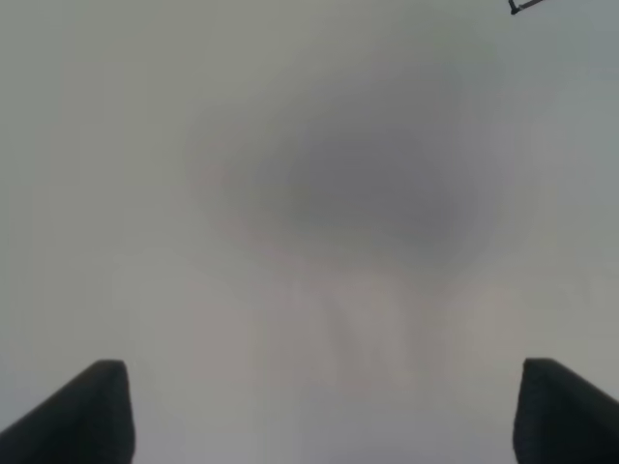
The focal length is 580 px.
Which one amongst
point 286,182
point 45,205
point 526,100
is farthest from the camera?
point 45,205

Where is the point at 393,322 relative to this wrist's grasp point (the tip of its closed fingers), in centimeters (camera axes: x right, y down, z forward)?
(4.5, 2.4, 23.9)

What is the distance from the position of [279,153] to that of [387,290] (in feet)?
0.36

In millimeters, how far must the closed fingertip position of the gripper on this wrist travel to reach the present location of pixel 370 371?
252

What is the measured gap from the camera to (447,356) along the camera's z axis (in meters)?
0.36

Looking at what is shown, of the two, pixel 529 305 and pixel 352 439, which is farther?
pixel 352 439

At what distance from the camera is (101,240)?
39.5 cm

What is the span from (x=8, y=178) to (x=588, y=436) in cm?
40.6

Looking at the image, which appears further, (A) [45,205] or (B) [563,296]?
(A) [45,205]

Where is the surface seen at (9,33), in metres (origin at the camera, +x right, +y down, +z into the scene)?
(-0.205, -0.136, 0.396)

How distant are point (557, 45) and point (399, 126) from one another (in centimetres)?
9.7

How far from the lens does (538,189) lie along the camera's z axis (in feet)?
1.12

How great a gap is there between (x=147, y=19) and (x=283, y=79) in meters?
0.10

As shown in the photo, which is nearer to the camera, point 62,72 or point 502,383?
point 502,383

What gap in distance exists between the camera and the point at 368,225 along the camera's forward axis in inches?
14.25

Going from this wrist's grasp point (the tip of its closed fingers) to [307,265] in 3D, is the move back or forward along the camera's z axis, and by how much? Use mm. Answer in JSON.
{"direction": "forward", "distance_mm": 247}

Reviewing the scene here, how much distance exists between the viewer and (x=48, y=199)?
1.313 feet

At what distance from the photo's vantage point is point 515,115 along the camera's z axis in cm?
34.2

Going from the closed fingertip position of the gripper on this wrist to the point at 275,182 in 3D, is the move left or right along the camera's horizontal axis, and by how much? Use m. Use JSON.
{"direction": "left", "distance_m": 0.028}

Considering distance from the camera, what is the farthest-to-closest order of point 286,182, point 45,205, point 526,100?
point 45,205 > point 286,182 > point 526,100

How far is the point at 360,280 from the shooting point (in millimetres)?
365

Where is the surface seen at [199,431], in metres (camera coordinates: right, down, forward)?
(-0.076, 0.130, 0.390)

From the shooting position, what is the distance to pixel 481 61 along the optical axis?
1.126 feet

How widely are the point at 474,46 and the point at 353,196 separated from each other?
111 mm

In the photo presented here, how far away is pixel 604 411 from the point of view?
3.83 inches

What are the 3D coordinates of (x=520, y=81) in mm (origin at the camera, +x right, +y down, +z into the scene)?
(119, -89, 340)

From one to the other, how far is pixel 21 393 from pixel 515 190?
35.6cm
